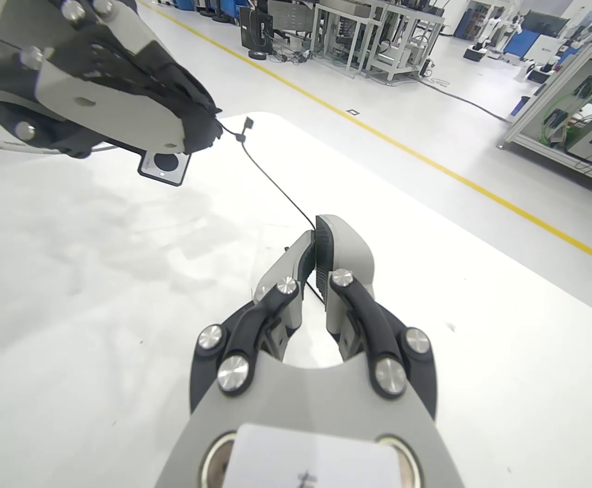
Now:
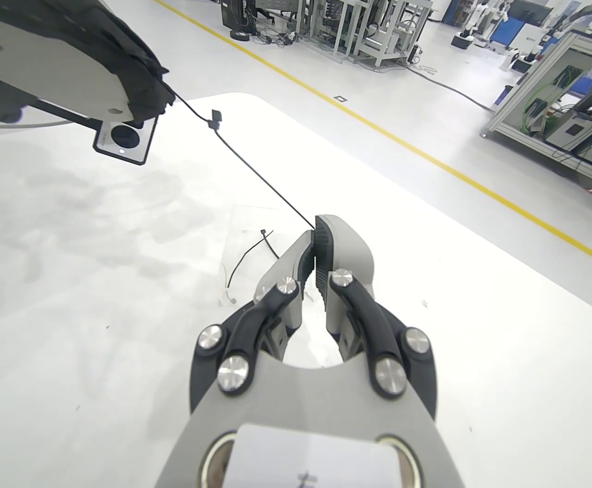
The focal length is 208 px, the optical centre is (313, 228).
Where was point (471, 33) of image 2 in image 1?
[483, 46]
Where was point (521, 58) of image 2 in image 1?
[538, 69]
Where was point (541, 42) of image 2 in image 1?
[558, 53]
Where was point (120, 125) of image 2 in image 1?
[166, 153]
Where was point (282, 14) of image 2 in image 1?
[297, 33]
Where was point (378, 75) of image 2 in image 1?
[390, 88]
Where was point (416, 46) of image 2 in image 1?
[428, 60]
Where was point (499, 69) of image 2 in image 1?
[514, 80]
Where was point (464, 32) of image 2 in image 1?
[476, 45]
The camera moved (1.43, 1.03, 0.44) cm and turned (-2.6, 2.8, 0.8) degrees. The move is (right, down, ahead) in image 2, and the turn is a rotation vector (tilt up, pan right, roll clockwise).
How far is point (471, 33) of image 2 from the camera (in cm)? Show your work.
In image 1: (483, 46)
Lens distortion: small
With the camera's turn undone = (483, 46) rotated by (2.6, -2.8, -0.8) degrees = (471, 34)
Shift in y = 34 − 33 = 1 px, too small to triangulate
Depth by eye ≈ 447.0 cm
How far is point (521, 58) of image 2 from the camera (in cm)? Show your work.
In image 1: (538, 69)
Lens distortion: small
With the camera's turn undone = (538, 69) rotated by (2.6, -2.8, -0.8) degrees = (522, 59)
Shift in x = 522 − 521 = 1 px, too small to triangulate
Depth by eye ≈ 407.8 cm
